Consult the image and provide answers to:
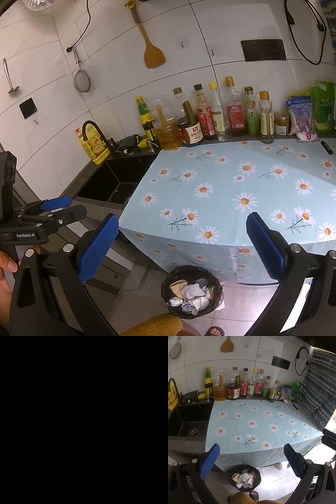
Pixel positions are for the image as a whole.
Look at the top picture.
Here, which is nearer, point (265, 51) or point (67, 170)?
point (265, 51)

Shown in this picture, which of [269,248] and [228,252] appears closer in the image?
[269,248]

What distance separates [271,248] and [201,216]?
0.342 metres

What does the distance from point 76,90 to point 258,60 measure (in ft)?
3.285

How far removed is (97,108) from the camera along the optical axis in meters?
0.874

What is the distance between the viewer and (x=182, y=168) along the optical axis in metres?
0.586

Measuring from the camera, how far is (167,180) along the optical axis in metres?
0.564

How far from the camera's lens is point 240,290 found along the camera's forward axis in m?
0.749

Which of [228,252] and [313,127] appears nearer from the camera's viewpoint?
[228,252]

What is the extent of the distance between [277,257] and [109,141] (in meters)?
0.992

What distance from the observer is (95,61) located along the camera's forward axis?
659 millimetres

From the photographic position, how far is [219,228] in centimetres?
34.7

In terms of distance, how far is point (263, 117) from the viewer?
467mm

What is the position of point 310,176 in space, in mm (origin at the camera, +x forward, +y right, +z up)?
(327, 416, -23)

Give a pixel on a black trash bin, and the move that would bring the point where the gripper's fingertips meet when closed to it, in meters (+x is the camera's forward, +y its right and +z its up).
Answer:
[192,291], offset (0.378, 0.078, -0.473)

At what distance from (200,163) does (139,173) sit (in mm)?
425

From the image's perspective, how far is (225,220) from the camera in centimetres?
35.8

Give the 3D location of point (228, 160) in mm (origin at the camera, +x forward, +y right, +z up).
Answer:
(528, 209, 26)
